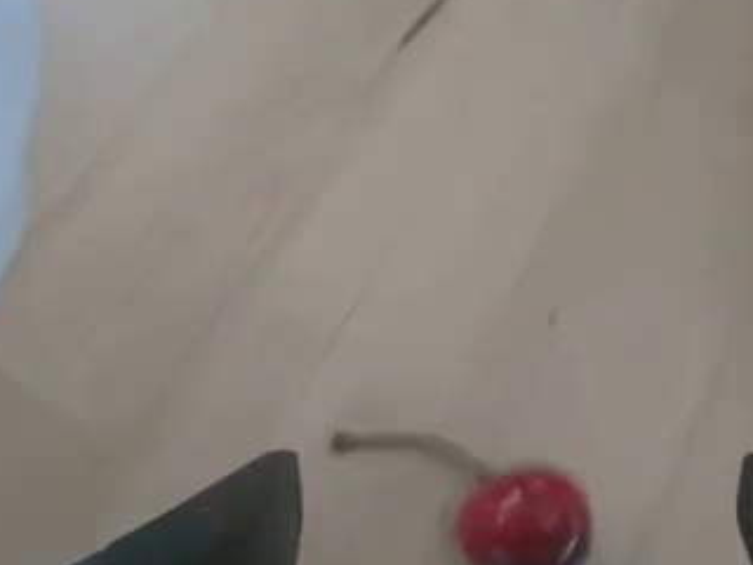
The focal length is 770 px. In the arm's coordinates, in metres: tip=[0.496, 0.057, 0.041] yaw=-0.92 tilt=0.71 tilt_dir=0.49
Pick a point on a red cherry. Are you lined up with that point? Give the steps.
Red cherry: at (523, 526)
Going straight down, the gripper lands at: (462, 541)
Gap right in the image: about 0.010 m
Gap up in the image: about 0.003 m
Image right, in the arm's axes = (cos(yaw), sin(yaw)) = (cos(-0.92), sin(-0.92)) = (0.606, -0.796)
Image up, in the arm's axes = (-sin(yaw), cos(yaw)) = (0.796, 0.606)
Move = gap right * image right + gap up * image up = 0.010 * (0.606, -0.796) + 0.003 * (0.796, 0.606) = (0.008, -0.006) m
Goal = tip + move = (0.496, 0.057) + (0.008, -0.006) = (0.504, 0.051) m
Distance to move = sqrt(0.008^2 + (-0.006)^2) = 0.010 m
Lined up (within 0.02 m)? 0.010 < 0.02, so yes
